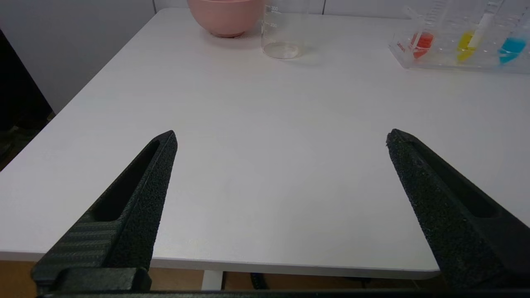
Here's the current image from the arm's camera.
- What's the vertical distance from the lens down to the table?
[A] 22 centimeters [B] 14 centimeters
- A
